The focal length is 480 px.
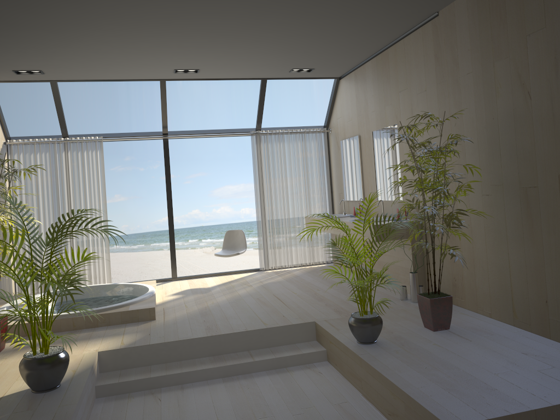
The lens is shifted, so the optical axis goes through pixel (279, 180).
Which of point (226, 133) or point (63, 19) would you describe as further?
point (226, 133)

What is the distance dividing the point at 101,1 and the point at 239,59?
83.6 inches

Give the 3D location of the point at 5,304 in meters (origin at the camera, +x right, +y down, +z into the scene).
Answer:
(-2.99, 1.35, 5.28)

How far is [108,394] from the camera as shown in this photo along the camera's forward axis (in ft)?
11.9

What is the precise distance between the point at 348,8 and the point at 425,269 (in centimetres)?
271

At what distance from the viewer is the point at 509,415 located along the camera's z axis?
241cm

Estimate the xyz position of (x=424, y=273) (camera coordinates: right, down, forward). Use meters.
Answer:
(1.51, 0.97, 5.05)

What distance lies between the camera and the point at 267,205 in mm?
7200

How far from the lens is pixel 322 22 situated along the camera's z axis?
460cm

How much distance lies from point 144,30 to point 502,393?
4.00 metres

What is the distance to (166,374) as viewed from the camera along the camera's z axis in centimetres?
375

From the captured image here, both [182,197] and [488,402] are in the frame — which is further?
[182,197]

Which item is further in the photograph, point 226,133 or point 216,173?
point 216,173

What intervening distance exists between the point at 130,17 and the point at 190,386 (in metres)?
3.06

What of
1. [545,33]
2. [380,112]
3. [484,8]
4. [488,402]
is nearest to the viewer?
[488,402]

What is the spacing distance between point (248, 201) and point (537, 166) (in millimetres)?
14320

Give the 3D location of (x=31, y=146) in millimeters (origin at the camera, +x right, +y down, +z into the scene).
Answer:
(-3317, -463, 6460)

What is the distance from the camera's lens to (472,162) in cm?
418

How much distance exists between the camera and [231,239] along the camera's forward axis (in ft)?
22.6

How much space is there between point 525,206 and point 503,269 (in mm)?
596

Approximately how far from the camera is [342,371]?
3.72 metres

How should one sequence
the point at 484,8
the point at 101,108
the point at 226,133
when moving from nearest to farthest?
the point at 484,8, the point at 226,133, the point at 101,108

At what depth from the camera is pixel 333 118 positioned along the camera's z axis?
734 centimetres
